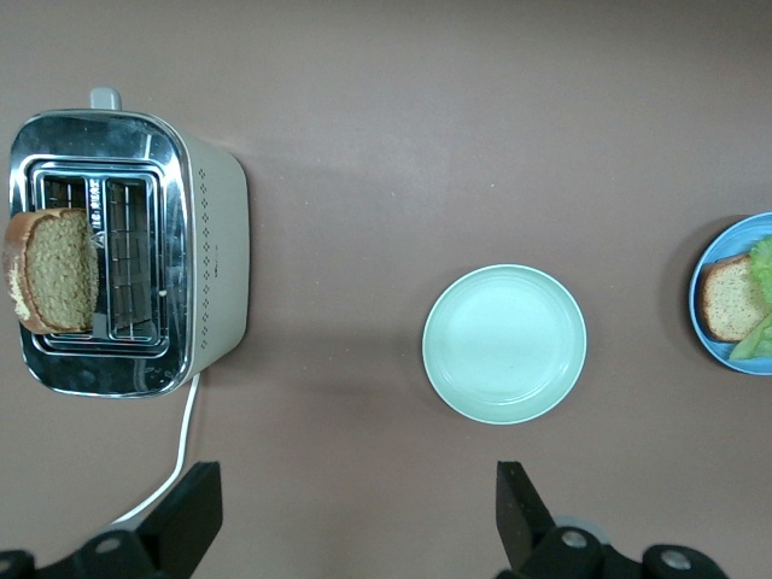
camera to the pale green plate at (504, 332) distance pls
Approximately 58.1cm.
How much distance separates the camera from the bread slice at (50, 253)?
Around 37.4cm.
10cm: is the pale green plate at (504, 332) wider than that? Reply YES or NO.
YES.
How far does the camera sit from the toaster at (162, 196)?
It's roughly 39.0cm from the lens.
